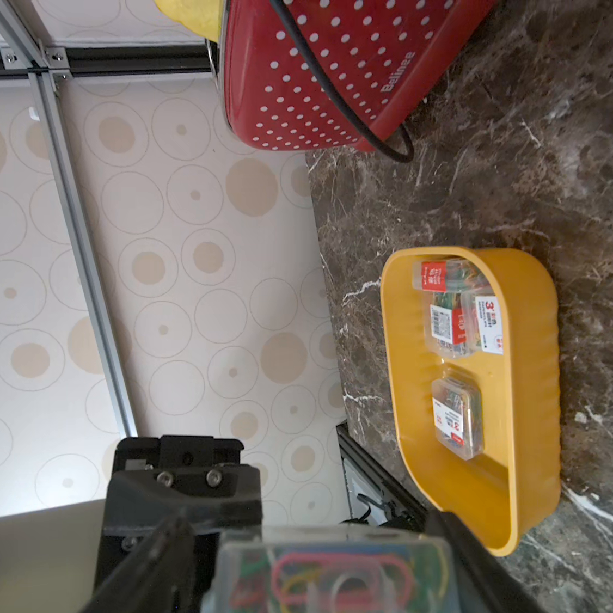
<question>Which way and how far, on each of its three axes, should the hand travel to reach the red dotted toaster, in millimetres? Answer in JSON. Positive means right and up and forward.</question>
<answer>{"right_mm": 55, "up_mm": 141, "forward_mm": 276}</answer>
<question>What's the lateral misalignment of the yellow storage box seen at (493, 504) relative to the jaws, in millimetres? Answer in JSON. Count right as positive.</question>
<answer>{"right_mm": 174}</answer>
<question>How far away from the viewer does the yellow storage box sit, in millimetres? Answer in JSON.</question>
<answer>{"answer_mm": 347}</answer>
